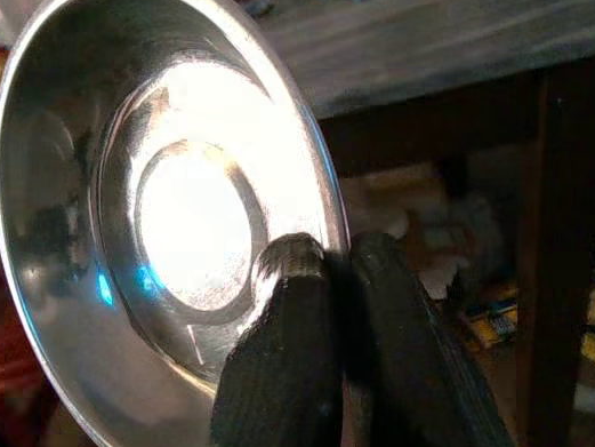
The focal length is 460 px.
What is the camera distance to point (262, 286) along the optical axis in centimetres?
8.6

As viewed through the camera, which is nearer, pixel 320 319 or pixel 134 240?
pixel 320 319

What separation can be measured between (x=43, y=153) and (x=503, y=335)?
86.5cm

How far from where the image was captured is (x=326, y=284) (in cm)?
7.7

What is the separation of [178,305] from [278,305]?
0.098 m

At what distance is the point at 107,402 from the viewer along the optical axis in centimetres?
15.3

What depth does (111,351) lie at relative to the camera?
163mm

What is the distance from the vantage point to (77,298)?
17.0 cm

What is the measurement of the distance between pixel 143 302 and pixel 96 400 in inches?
1.40

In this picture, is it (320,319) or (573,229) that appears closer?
(320,319)

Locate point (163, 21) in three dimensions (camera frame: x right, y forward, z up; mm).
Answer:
(-33, 116, 51)

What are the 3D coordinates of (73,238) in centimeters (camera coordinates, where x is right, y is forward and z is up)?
(-8.3, 17.1, -0.5)

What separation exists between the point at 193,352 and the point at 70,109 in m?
0.090

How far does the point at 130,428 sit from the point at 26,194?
8.7 centimetres

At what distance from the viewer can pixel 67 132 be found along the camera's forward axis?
0.156 meters

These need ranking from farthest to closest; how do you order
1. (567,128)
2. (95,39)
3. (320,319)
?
1. (567,128)
2. (95,39)
3. (320,319)

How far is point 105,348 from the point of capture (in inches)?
6.44

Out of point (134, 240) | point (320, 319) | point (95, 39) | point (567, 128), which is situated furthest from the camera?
point (567, 128)

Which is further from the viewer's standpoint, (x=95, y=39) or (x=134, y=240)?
(x=134, y=240)

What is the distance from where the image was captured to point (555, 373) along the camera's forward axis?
629mm

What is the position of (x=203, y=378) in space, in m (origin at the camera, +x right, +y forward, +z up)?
(-0.032, 0.157, -0.053)

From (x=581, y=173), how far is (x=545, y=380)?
0.350m

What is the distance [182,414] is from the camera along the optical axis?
0.149 metres
